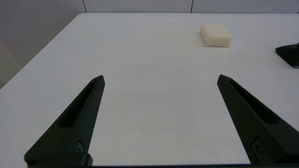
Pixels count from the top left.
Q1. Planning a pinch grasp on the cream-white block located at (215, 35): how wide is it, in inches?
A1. I'd estimate 3.0 in.

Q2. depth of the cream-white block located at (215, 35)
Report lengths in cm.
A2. The depth is 37.1 cm.

